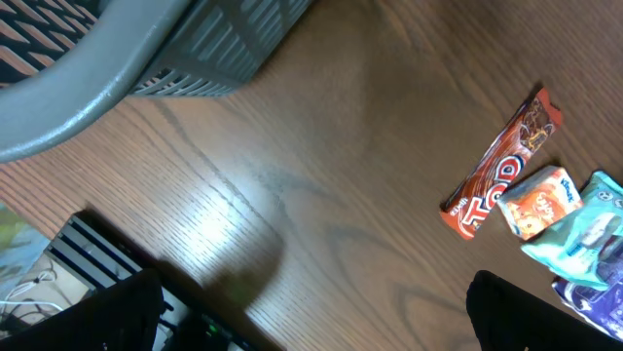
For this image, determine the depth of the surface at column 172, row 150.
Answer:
Maybe 36.2 centimetres.
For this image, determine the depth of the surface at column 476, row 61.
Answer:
Maybe 35.0 centimetres.
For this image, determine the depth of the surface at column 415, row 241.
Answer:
Maybe 37.4 centimetres.
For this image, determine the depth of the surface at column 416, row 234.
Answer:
Maybe 37.3 centimetres.
